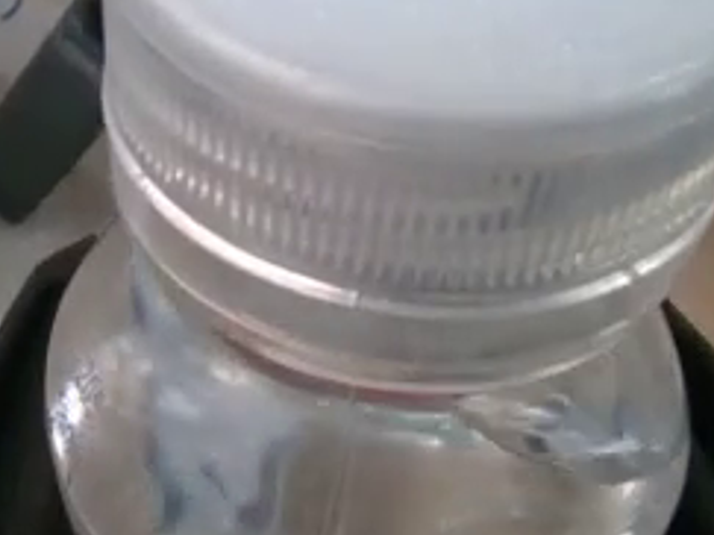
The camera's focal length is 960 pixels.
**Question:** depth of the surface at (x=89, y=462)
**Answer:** around 8.2 centimeters

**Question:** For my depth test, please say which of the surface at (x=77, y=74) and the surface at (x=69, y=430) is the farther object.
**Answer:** the surface at (x=77, y=74)

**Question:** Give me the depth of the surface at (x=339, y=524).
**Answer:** around 7.5 centimeters

